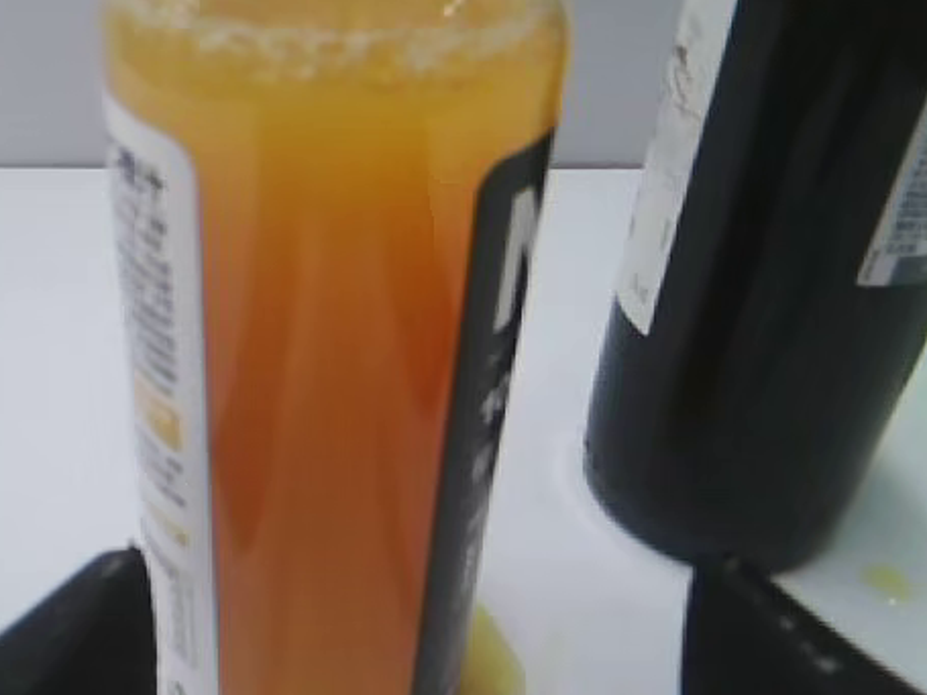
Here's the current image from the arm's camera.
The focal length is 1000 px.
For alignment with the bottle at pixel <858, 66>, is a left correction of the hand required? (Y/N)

N

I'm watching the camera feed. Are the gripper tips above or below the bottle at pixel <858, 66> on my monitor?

below

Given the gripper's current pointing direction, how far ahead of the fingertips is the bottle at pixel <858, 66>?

0.056m

